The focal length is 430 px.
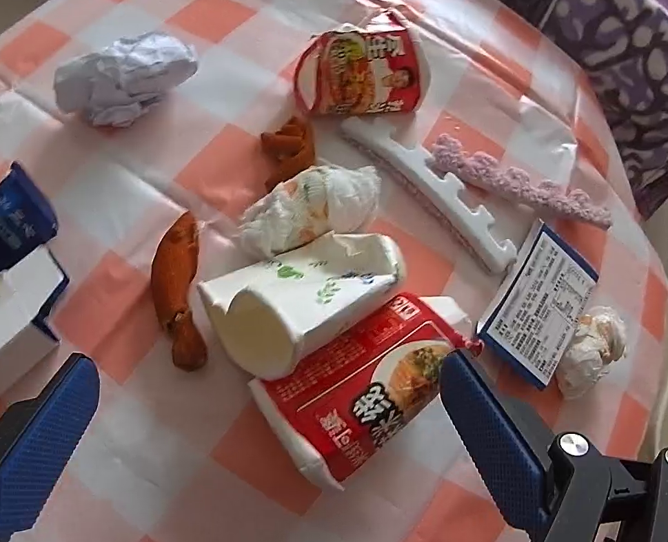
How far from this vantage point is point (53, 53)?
0.824 ft

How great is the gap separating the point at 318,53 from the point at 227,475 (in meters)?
0.239

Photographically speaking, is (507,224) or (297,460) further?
(507,224)

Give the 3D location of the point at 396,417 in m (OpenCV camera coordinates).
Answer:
(0.028, 0.061, 0.171)

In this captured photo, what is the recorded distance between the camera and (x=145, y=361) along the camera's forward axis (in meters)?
0.199

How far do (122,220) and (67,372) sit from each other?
0.153 metres

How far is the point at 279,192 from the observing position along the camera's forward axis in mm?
218

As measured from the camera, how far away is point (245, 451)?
0.194 m

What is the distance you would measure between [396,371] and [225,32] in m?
0.275

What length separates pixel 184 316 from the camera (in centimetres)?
19.1

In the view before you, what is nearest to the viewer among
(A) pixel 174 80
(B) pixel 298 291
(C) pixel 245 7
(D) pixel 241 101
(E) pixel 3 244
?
(B) pixel 298 291

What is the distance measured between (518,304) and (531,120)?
16.8 cm

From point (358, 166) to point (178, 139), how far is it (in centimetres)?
11.6

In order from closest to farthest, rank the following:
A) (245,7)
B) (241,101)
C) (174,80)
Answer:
(174,80), (241,101), (245,7)

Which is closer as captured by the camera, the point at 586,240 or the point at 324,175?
the point at 324,175

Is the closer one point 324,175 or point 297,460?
point 297,460

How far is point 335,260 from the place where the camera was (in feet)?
0.620

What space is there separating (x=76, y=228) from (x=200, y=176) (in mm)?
81

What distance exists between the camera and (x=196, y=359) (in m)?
0.191

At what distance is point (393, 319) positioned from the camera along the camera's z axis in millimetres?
190

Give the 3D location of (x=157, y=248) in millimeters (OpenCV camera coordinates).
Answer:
(-90, -11, 204)

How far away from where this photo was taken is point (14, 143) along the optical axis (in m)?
0.221

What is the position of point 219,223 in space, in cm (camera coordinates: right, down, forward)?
(-6.4, -2.7, 23.3)
